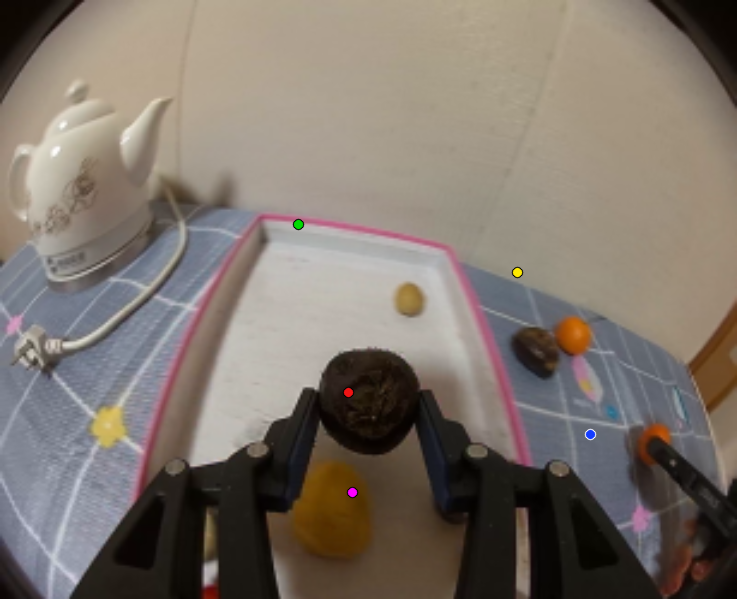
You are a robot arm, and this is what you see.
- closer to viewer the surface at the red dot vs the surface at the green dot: The surface at the red dot.
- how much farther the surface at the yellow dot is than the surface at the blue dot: 14.4 centimeters.
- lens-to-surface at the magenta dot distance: 10.2 centimeters.
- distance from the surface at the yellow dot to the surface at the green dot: 26.2 centimeters.
